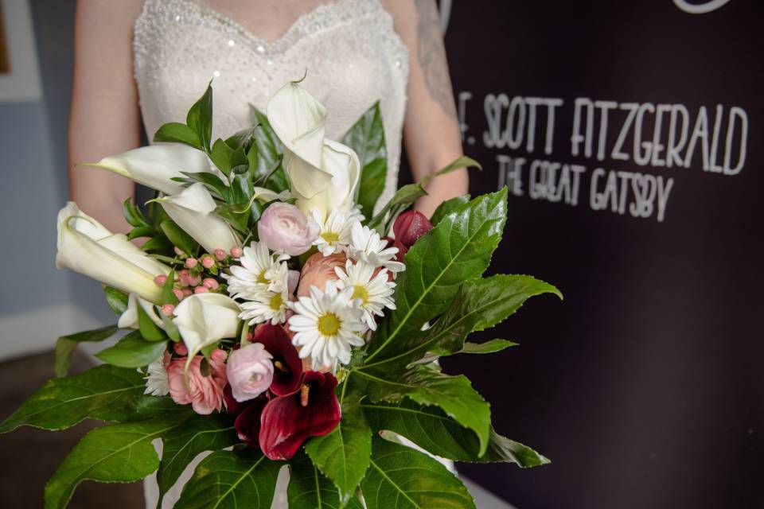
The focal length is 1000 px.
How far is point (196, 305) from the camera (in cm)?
75.8
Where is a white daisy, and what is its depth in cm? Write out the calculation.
Position in the image: (327, 325)
Opposite edges: (323, 366), (332, 281)
Apparent span = sqrt((332 - 323)**2 + (366 - 281)**2) = 85 px
Real span ~ 6.4 cm
Distance = focal length * real span / apparent span = 1000 * 6.4 / 85 = 75.3 cm
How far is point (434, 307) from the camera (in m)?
0.819
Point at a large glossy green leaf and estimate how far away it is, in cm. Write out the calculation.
Position in the image: (461, 320)
Opposite edges: (364, 370), (537, 279)
Apparent span = sqrt((537 - 364)**2 + (370 - 279)**2) = 195 px
Real span ~ 15.5 cm
Distance = focal length * real span / apparent span = 1000 * 15.5 / 195 = 79.5 cm
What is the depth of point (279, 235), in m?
0.768
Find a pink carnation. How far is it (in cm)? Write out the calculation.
Position in the image: (198, 382)
Opposite edges: (169, 390), (225, 376)
Apparent span = sqrt((225 - 169)**2 + (390 - 376)**2) = 58 px
Real span ~ 4.5 cm
Distance = focal length * real span / apparent span = 1000 * 4.5 / 58 = 77.6 cm
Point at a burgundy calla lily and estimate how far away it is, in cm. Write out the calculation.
Position in the image: (299, 416)
Opposite edges: (263, 452), (336, 381)
Apparent span = sqrt((336 - 263)**2 + (452 - 381)**2) = 102 px
Real span ~ 7.8 cm
Distance = focal length * real span / apparent span = 1000 * 7.8 / 102 = 76.5 cm
